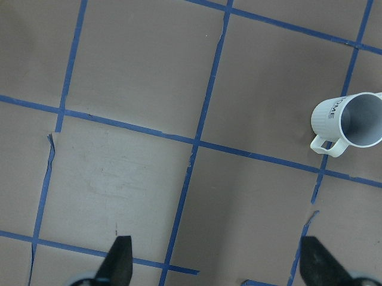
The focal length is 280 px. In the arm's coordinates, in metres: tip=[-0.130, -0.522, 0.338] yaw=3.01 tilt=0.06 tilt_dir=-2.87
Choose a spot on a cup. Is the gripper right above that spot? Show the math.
Cup: at (349, 122)
Where the gripper would land: (188, 160)
Gap right in the image ≈ 0.293 m
Gap up in the image ≈ 0.067 m
Image right, in the arm's axes = (cos(yaw), sin(yaw)) = (cos(3.01), sin(3.01)) = (-0.991, 0.131)
Image up, in the arm's axes = (-sin(yaw), cos(yaw)) = (-0.131, -0.991)
Move = gap right × image right + gap up × image up = 0.293 × (-0.991, 0.131) + 0.067 × (-0.131, -0.991) = (-0.299, -0.028) m
New position = tip + move = (-0.130, -0.522) + (-0.299, -0.028) = (-0.429, -0.550) m
Length of the move = √((-0.299)² + (-0.028)²) = 0.300 m
Lined up (within 0.02 m)? 0.300 ≥ 0.02, so no
